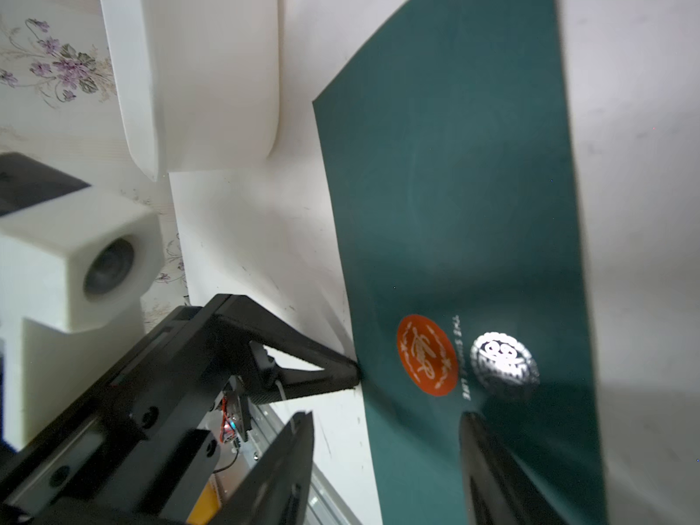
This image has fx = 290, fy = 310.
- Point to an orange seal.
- <428, 355>
